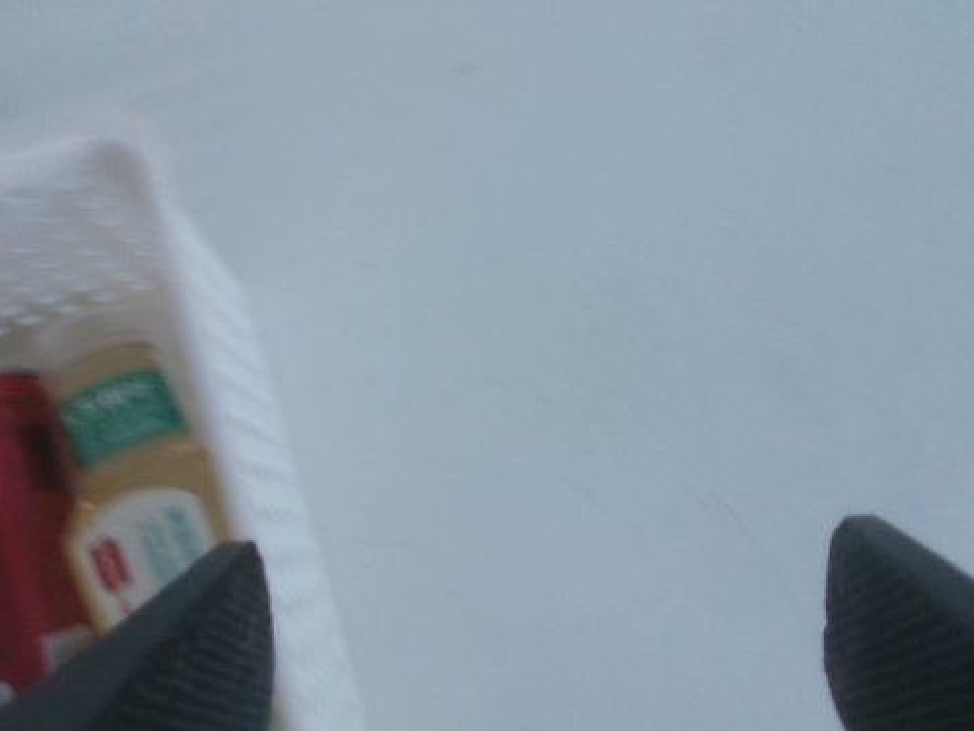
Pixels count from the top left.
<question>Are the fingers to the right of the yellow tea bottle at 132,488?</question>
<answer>Yes.</answer>
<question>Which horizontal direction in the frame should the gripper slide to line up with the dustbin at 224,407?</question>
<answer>left</answer>
